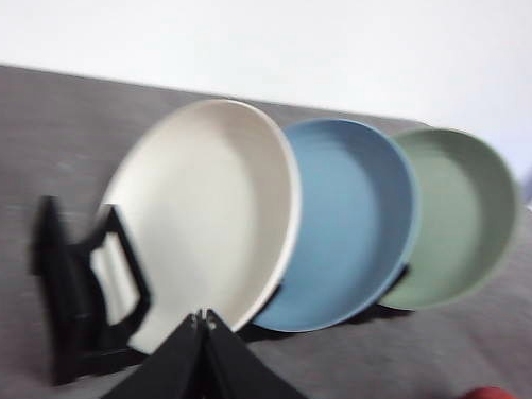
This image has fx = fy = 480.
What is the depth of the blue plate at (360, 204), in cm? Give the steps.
Physical span ≈ 18.2 cm
Opposite edges: (327, 326), (360, 123)
Span in the image = √((360 − 327)² + (326 − 123)²) = 206 px
Distance = focal length × physical span ÷ span in the image = 480 × 18.2 ÷ 206 = 42.4 cm
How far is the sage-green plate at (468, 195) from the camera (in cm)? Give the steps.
Physical span ≈ 17.6 cm
Opposite edges: (446, 301), (459, 132)
Span in the image = √((459 − 446)² + (301 − 132)²) = 169 px
Distance = focal length × physical span ÷ span in the image = 480 × 17.6 ÷ 169 = 50.0 cm
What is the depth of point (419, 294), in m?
0.504
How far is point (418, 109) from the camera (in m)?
1.025
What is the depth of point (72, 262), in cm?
34.1
